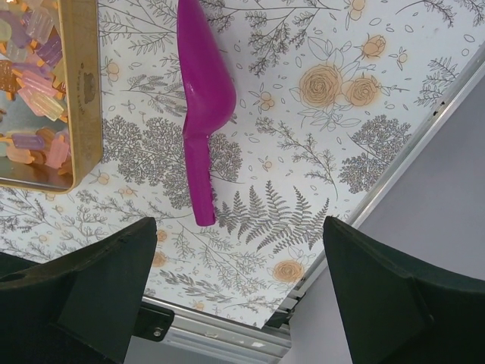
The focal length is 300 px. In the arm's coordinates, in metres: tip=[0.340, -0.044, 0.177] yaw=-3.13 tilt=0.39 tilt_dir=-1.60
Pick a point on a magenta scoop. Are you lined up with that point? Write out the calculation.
Magenta scoop: at (206, 79)
Going straight down, the gripper lands at: (239, 126)
Offset right in the picture ≈ -0.025 m
Offset up in the picture ≈ 0.052 m
Picture right, in the arm's axes = (cos(yaw), sin(yaw)) = (cos(-3.13), sin(-3.13)) = (-1.000, -0.012)
Picture up, in the arm's axes = (-sin(yaw), cos(yaw)) = (0.012, -1.000)
Move = offset right × picture right + offset up × picture up = -0.025 × (-1.000, -0.012) + 0.052 × (0.012, -1.000) = (0.026, -0.052) m
Goal = tip + move = (0.340, -0.044) + (0.026, -0.052) = (0.366, -0.096) m
Distance to move = √(0.026² + (-0.052)²) = 0.058 m
Lined up (within 0.02 m)? 0.058 ≥ 0.02, so no
